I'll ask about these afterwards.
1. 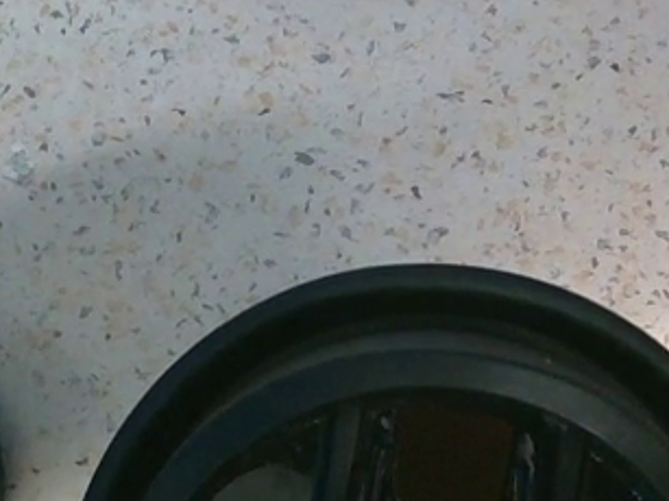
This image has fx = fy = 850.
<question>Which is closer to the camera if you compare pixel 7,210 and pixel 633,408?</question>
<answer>pixel 633,408</answer>
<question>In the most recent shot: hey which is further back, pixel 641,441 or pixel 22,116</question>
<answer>pixel 22,116</answer>
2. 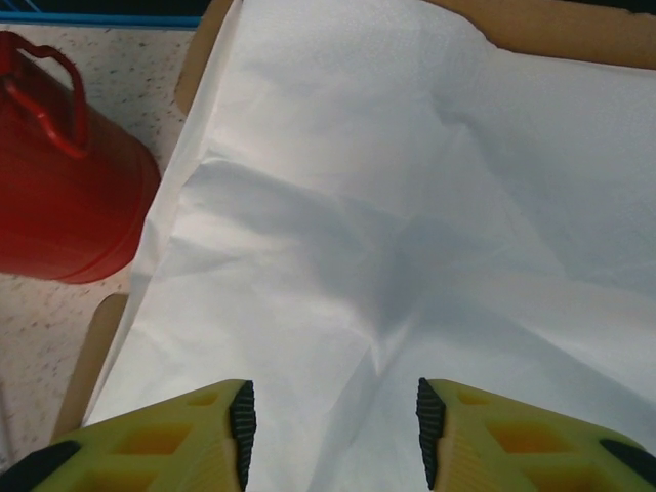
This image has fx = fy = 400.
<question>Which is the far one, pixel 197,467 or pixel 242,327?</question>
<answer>pixel 242,327</answer>
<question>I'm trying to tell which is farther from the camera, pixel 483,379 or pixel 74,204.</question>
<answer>pixel 74,204</answer>
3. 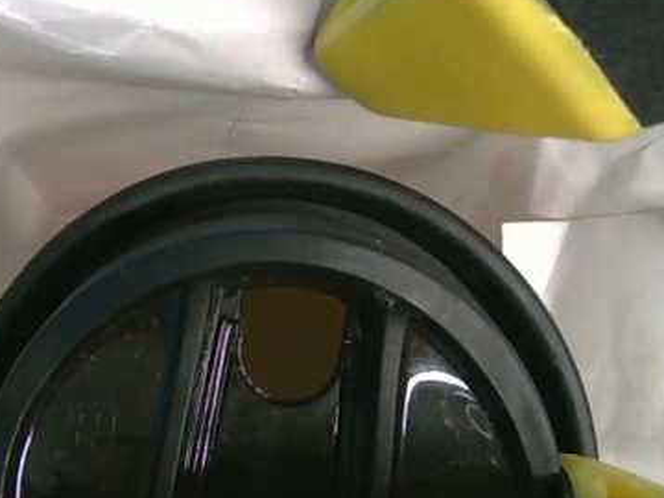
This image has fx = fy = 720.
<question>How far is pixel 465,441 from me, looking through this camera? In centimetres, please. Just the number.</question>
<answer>8.5</answer>
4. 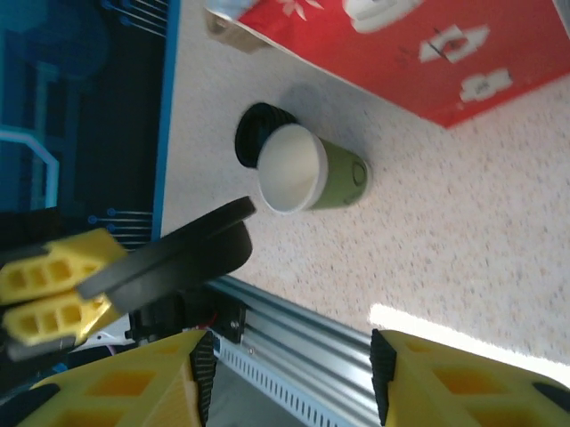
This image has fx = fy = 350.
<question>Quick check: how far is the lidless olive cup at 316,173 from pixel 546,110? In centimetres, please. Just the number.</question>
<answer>19.5</answer>
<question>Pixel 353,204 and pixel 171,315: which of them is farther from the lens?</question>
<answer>pixel 171,315</answer>
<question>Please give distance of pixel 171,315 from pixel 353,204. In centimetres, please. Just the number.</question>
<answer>32.6</answer>
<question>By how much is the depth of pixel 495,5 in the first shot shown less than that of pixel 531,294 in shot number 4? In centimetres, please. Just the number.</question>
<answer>6.6</answer>
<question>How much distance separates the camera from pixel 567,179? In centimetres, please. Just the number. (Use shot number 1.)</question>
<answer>21.2</answer>
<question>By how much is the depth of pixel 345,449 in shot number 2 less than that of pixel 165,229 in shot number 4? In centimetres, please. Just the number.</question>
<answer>65.7</answer>
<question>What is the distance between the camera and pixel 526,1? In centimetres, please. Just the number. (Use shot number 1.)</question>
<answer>22.0</answer>
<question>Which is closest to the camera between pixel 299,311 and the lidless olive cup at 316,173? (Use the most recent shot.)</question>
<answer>lidless olive cup at 316,173</answer>
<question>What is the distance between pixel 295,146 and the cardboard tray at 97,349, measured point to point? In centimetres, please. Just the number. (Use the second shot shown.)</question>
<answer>11.0</answer>
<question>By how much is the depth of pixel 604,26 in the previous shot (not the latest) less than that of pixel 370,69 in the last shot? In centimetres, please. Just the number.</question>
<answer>15.3</answer>
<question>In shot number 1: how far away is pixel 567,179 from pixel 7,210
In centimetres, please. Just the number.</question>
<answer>14.2</answer>
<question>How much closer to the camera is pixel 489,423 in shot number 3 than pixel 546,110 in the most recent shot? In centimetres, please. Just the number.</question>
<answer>19.8</answer>
